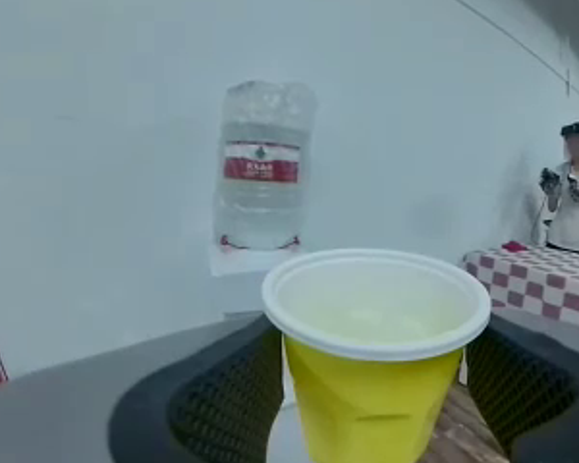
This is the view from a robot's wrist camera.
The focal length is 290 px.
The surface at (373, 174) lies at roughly 108.8 centimetres from the camera.
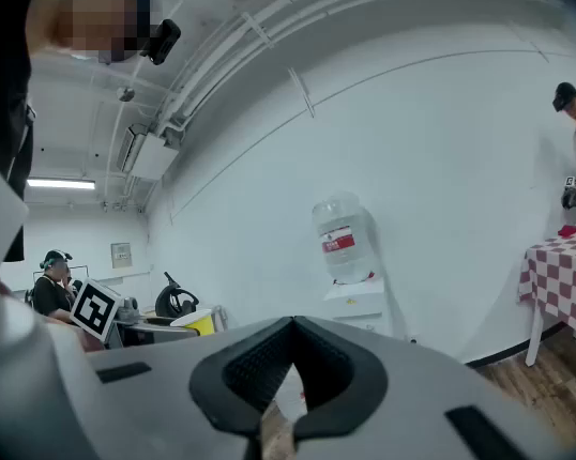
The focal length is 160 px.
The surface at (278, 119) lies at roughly 118.5 centimetres from the camera.
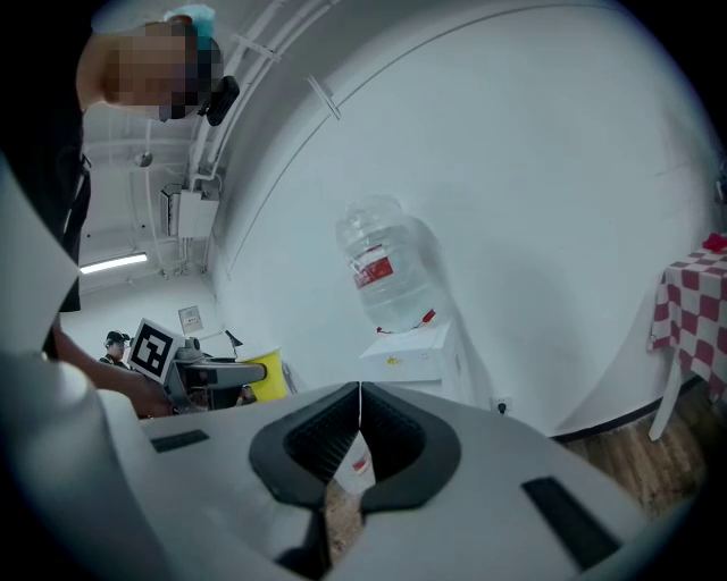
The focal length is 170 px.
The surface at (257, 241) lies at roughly 138.3 centimetres from the camera.
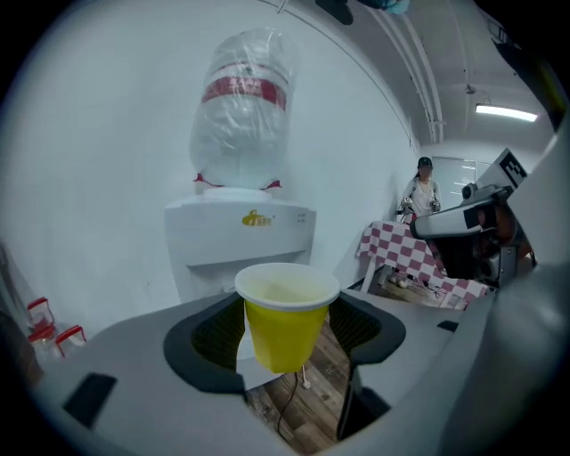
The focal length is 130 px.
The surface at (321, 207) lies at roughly 69.6 centimetres from the camera.
